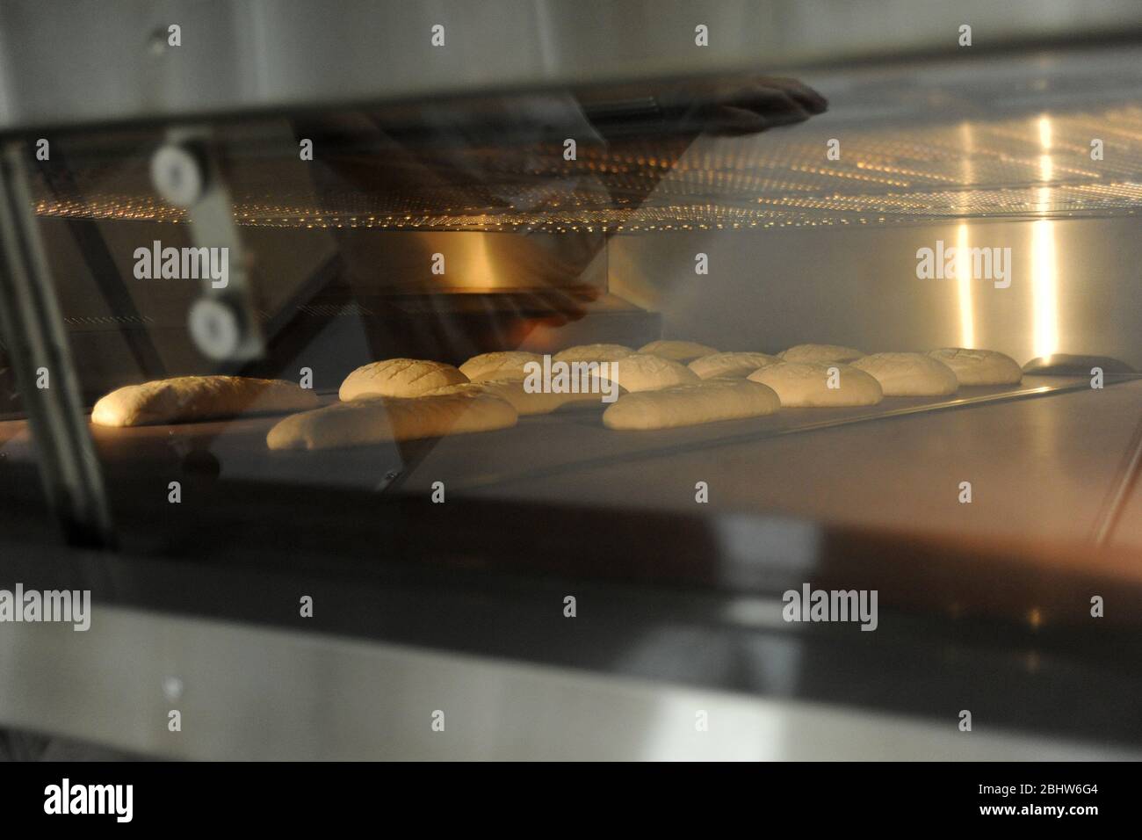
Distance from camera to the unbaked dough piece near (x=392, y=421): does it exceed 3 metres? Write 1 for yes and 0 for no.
0
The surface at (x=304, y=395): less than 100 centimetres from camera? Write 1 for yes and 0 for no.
0
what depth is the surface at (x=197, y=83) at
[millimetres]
approximately 1075 millimetres
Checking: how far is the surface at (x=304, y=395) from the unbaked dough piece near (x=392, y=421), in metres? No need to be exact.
approximately 0.08 metres
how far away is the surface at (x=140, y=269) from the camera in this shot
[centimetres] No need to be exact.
approximately 135 centimetres
